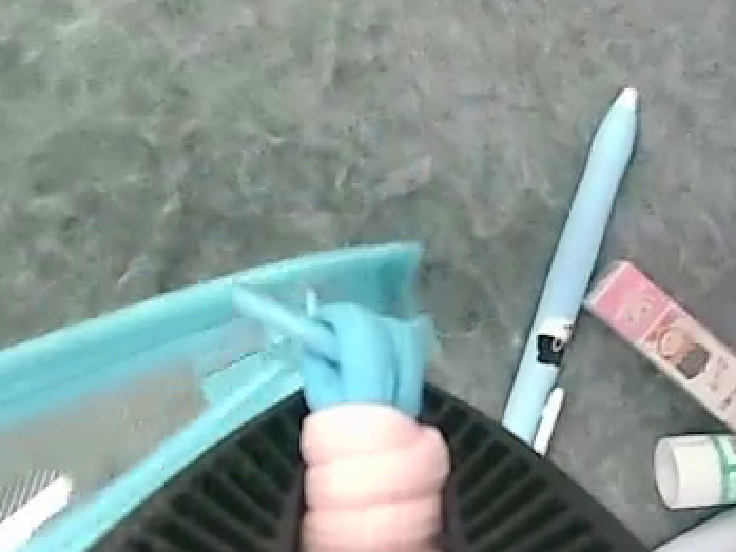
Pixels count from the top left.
Q1. In this image, is the point at (57,173) over 0.17 meters away from the camera?
(A) No
(B) Yes
A1. (B) Yes

Q2. For this image, determine the depth of the point at (492,15).
(A) 0.567 meters
(B) 2.501 meters
(C) 0.270 meters
(D) 1.191 meters
A2. (C) 0.270 meters

Q3. From where this photo was taken, how far away is the point at (446,190)?
(A) 0.150 meters
(B) 0.268 meters
A3. (B) 0.268 meters

Q4. How far off is the point at (9,192) from whoever took this picture?
(A) 0.263 meters
(B) 0.122 meters
A4. (A) 0.263 meters

Q5. From this vantage point, how far off is the point at (724,194)?
(A) 0.170 meters
(B) 0.272 meters
(C) 0.700 meters
(D) 0.436 meters
A5. (B) 0.272 meters

Q6. Estimate the camera's range to the point at (663,30).
(A) 0.272 meters
(B) 0.066 meters
(C) 0.134 meters
A6. (A) 0.272 meters

Q7. the depth at the point at (252,66)?
(A) 0.266 meters
(B) 0.404 meters
(C) 0.175 meters
A7. (A) 0.266 meters

